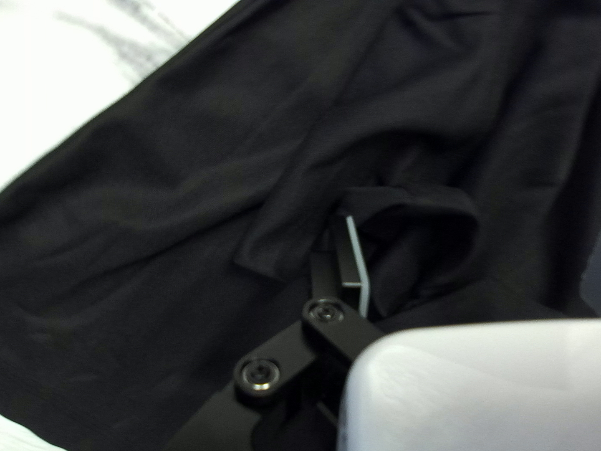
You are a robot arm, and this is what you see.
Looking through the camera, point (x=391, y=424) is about 67 mm away.
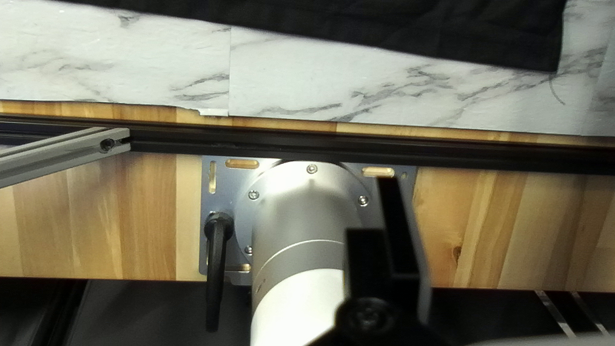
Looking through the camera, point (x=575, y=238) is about 615 mm away.
